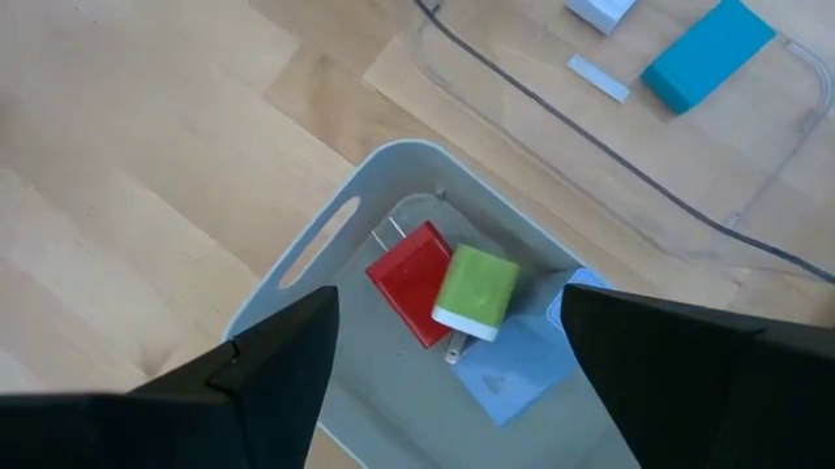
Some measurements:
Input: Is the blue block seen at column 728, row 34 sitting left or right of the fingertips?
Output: To bring the tool in line with the blue block seen at column 728, row 34, nudge it right.
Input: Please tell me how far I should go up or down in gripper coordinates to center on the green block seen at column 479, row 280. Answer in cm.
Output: In the gripper's frame, the vertical correction needed to align with the green block seen at column 479, row 280 is 3 cm down.
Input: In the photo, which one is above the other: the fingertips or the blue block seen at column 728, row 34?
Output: In the photo, the blue block seen at column 728, row 34 is above the fingertips.
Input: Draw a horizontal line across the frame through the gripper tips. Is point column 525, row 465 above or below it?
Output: Point column 525, row 465 appears below the gripper tips in the frame.
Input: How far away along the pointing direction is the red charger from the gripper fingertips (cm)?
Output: Counting only the direction the gripper points, the red charger is ahead of the jaw tips by 11 cm.
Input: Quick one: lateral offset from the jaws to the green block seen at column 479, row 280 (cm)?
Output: In the left-right direction, the green block seen at column 479, row 280 is displaced from the claw by 2 cm right.
